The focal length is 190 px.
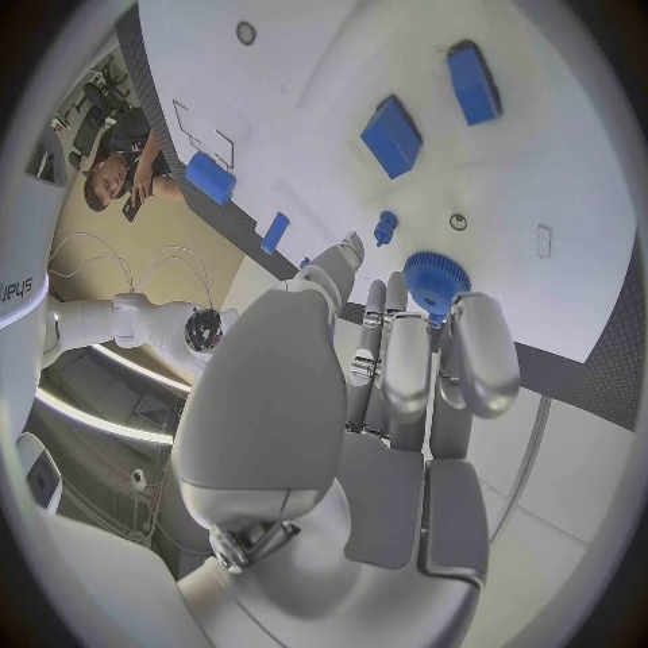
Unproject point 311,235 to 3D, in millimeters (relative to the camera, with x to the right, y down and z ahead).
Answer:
(-19, -86, 209)

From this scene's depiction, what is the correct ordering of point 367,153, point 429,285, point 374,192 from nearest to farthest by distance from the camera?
point 367,153 → point 374,192 → point 429,285

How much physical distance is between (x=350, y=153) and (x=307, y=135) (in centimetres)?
3.0

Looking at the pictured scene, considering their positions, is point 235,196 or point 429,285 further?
point 235,196

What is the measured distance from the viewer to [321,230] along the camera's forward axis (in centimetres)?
19.1

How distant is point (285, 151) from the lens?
115mm

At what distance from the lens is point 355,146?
0.084 meters

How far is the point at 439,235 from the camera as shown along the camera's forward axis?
0.358 feet

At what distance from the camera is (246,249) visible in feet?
1.749

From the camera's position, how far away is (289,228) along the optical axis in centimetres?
21.6

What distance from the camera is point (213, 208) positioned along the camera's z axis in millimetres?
371

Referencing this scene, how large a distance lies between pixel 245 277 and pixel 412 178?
2.064 metres

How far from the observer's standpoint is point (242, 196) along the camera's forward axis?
21.9 centimetres

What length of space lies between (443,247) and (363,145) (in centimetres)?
8.2

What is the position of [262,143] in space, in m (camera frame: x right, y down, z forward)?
(-0.053, -0.118, 0.116)

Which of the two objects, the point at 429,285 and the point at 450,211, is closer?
the point at 450,211

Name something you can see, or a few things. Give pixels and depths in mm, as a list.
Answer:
- gear (435,280): 135 mm

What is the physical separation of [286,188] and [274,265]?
38.5cm
